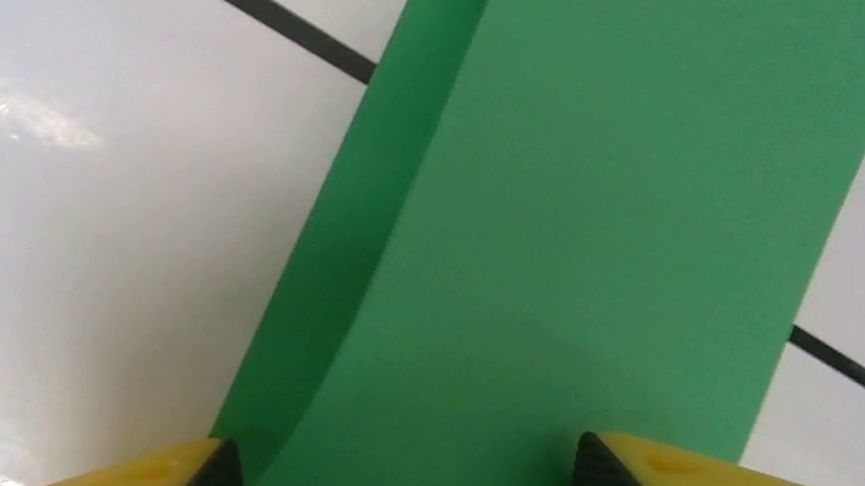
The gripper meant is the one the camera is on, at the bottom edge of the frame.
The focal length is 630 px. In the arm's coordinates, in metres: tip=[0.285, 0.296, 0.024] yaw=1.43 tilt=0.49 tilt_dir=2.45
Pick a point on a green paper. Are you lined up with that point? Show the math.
Green paper: at (333, 263)
Going straight down, the gripper lands at: (401, 459)
Error right in the picture ≈ -0.008 m
Error up in the picture ≈ 0.030 m
Picture right, in the arm's axes = (cos(yaw), sin(yaw)) = (cos(1.43), sin(1.43)) = (0.140, 0.990)
Picture up, in the arm's axes = (-sin(yaw), cos(yaw)) = (-0.990, 0.140)
Move = error right × picture right + error up × picture up = -0.008 × (0.140, 0.990) + 0.030 × (-0.990, 0.140) = (-0.031, -0.004) m
New position = tip + move = (0.285, 0.296) + (-0.031, -0.004) = (0.254, 0.292) m
Length of the move = √((-0.031)² + (-0.004)²) = 0.031 m
Lined up (within 0.02 m)? 0.031 ≥ 0.02, so no
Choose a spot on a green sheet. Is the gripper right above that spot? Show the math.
Green sheet: at (677, 76)
Going straight down, the gripper lands at: (401, 459)
Error right in the picture ≈ 0.052 m
Error up in the picture ≈ 0.061 m
Picture right, in the arm's axes = (cos(yaw), sin(yaw)) = (cos(1.43), sin(1.43)) = (0.140, 0.990)
Picture up, in the arm's axes = (-sin(yaw), cos(yaw)) = (-0.990, 0.140)
Move = error right × picture right + error up × picture up = 0.052 × (0.140, 0.990) + 0.061 × (-0.990, 0.140) = (-0.053, 0.060) m
New position = tip + move = (0.285, 0.296) + (-0.053, 0.060) = (0.232, 0.356) m
Length of the move = √((-0.053)² + 0.060²) = 0.080 m
Lined up (within 0.02 m)? 0.080 ≥ 0.02, so no
